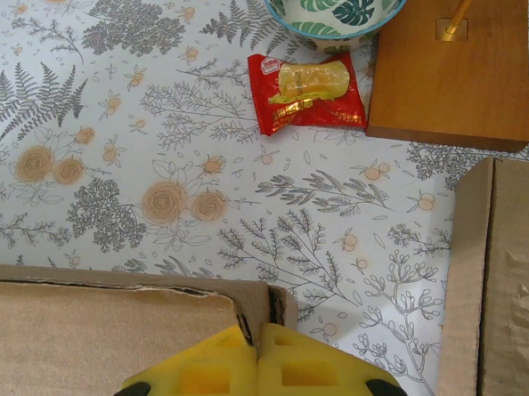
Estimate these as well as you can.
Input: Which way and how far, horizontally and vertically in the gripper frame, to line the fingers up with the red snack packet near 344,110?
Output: The in-plane displacement from the gripper axis to the red snack packet near 344,110 amounts to 7.7 centimetres to the right and 2.5 centimetres up.
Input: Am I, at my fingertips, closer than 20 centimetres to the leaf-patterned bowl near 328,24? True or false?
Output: false
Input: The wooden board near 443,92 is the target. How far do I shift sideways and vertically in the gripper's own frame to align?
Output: To line the gripper up with the wooden board near 443,92 in its own frame, it should move 15.7 centimetres to the right and 4.0 centimetres up.
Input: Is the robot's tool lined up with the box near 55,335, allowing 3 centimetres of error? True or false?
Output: false
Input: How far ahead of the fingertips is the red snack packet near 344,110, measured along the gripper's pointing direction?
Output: 22.9 centimetres.
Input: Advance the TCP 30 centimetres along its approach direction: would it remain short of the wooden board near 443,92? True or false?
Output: false
